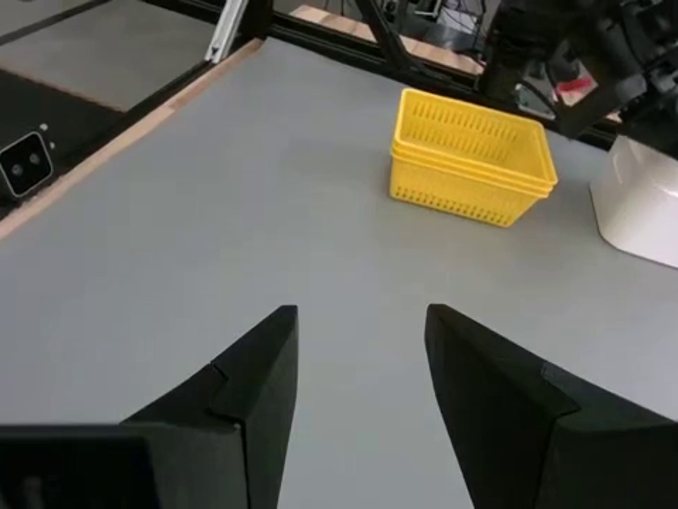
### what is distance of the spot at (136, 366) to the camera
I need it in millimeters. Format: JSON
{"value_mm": 296}

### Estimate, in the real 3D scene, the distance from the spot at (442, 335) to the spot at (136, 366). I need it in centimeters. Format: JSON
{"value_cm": 25.7}

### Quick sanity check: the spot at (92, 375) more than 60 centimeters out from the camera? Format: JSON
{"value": false}

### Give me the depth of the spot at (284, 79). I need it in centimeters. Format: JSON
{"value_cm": 59.9}

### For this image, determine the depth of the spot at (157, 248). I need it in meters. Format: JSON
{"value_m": 0.367}

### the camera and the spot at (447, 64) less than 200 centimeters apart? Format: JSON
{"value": true}

